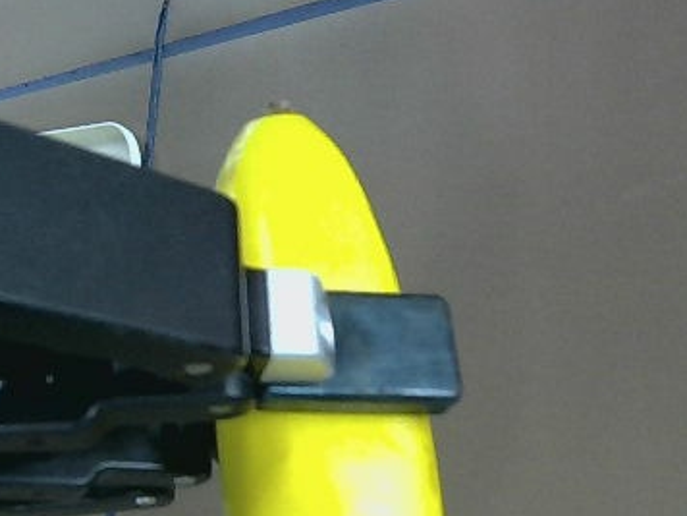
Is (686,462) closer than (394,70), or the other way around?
(686,462)

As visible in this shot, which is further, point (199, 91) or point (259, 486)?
point (199, 91)

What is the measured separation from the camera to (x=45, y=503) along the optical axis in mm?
181

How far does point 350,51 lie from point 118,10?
228mm

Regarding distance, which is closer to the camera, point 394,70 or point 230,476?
point 230,476

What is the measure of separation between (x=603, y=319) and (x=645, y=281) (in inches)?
0.93

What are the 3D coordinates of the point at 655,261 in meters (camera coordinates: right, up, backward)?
(0.128, -0.002, -0.386)

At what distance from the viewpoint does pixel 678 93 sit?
39.2cm

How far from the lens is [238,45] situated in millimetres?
562

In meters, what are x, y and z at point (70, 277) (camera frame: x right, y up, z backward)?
(-0.036, -0.003, -0.116)

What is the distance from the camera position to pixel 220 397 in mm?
143

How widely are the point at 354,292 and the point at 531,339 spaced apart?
10.30 inches

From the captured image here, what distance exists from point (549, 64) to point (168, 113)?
268 millimetres

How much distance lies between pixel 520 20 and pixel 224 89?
199 mm

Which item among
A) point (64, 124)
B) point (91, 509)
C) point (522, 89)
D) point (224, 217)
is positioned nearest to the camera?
point (224, 217)

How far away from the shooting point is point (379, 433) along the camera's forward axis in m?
0.162

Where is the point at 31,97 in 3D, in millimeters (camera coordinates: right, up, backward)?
(-250, 129, -703)

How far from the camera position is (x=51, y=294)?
4.49 inches

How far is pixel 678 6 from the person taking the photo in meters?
0.398

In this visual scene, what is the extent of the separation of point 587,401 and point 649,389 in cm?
2.6

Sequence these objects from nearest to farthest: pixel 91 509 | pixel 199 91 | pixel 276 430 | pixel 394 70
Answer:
pixel 276 430
pixel 91 509
pixel 394 70
pixel 199 91

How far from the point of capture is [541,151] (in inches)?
16.73

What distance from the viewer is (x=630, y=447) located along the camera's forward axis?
0.379 metres
